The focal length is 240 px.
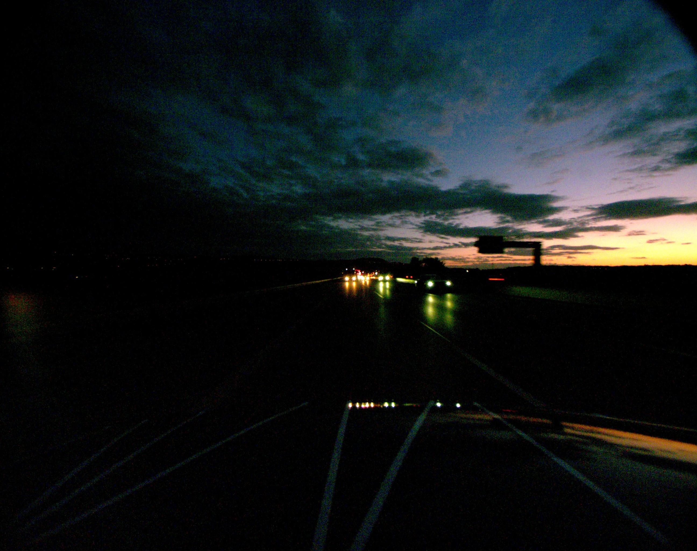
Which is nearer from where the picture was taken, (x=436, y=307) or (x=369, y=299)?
(x=436, y=307)

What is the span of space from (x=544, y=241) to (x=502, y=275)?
35.9 feet

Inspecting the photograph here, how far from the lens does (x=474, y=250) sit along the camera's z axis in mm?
41327

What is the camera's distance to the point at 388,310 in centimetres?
1121

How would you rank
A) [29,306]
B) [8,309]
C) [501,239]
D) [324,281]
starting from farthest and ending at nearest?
[324,281] → [501,239] → [29,306] → [8,309]

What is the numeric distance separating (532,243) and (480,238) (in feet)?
29.1

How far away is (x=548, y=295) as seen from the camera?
1259 cm

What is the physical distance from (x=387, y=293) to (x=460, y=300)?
744 cm

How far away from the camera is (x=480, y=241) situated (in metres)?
40.7

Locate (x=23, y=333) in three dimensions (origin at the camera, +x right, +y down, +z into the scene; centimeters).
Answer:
(-643, 109, 482)

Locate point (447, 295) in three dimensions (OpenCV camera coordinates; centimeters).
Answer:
(695, 124, 1738)

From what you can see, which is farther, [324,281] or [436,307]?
[324,281]

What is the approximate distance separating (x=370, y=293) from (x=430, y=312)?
414 inches

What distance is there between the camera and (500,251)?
40712 mm

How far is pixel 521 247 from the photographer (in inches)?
1629

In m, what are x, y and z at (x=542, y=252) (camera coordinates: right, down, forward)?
(32.16, -4.36, 40.90)

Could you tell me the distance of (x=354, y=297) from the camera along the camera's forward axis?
59.3 feet

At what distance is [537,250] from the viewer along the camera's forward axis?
41.4 meters

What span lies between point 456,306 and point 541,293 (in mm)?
5074

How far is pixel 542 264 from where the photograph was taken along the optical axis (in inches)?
1606

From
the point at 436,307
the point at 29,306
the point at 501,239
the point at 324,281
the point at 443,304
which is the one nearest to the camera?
the point at 436,307

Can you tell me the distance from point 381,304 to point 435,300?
351 centimetres
